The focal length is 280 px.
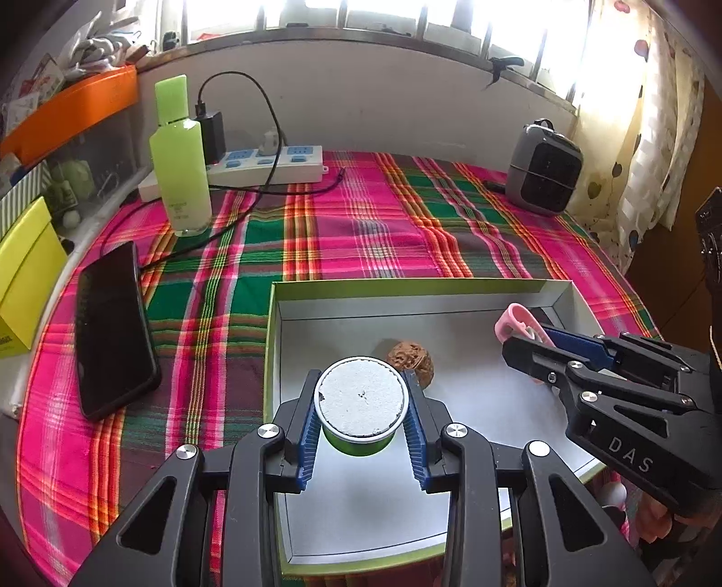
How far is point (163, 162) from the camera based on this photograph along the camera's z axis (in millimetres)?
166

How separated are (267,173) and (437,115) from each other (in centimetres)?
35.9

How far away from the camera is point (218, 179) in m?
0.275

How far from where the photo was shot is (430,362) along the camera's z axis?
0.149m

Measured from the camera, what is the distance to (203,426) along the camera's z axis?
5.01 inches

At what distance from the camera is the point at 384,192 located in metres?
0.310

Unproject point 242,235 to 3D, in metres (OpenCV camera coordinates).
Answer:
(-0.108, -0.065, 0.231)

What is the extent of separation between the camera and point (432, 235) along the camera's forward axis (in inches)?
9.83

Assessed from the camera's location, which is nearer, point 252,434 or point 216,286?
point 252,434

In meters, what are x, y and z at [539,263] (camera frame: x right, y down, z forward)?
(0.196, -0.048, 0.258)

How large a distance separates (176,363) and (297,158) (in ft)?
0.853

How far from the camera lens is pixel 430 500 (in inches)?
4.56

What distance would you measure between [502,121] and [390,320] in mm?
548

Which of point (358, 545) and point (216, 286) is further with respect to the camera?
point (216, 286)

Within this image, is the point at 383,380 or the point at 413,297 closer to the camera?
the point at 383,380

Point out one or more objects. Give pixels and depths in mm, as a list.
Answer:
- walnut [413, 359]: 144 mm
- white tray [560, 296]: 205 mm
- small green cup [360, 409]: 92 mm

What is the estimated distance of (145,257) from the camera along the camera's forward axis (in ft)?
0.666

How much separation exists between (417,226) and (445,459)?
0.234 metres
